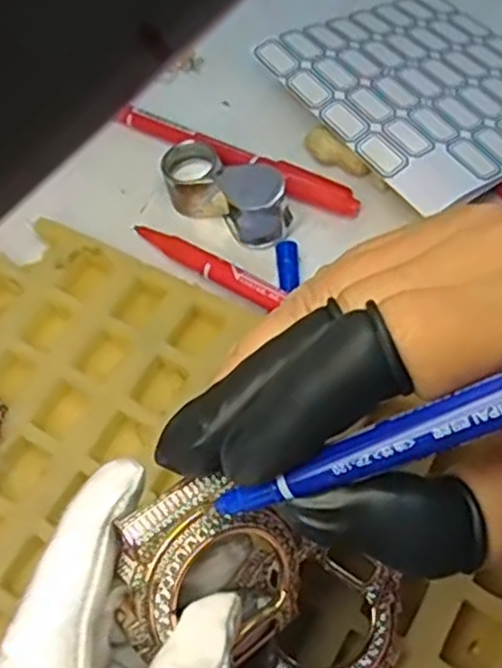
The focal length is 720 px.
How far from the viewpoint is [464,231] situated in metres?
0.16

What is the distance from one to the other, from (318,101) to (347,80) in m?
0.02

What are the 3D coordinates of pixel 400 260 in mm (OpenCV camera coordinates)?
(32, -16, 159)

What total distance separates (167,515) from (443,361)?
75mm

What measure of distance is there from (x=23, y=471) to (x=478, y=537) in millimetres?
165

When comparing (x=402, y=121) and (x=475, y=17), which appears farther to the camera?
(x=475, y=17)

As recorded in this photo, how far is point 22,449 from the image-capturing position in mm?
253

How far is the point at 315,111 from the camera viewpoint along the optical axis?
310 millimetres

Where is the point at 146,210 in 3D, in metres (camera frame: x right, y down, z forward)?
(-0.046, -0.054, 0.317)

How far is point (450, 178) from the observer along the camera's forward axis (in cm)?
28.6

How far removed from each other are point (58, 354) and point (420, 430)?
169mm

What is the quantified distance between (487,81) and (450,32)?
41 millimetres

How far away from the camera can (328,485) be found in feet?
0.48

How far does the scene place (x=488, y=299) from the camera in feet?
0.45

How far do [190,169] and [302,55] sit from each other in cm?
7.1

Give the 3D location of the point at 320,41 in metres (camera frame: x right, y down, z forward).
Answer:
(0.031, -0.130, 0.330)

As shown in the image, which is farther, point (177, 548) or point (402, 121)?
point (402, 121)

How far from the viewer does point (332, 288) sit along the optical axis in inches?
6.50

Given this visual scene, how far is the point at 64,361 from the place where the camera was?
10.54 inches

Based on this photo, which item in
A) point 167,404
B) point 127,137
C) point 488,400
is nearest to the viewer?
point 488,400

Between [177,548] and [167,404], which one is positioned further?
[167,404]

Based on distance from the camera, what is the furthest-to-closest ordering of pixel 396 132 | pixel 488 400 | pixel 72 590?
pixel 396 132 → pixel 72 590 → pixel 488 400

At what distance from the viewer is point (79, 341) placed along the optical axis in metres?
0.27
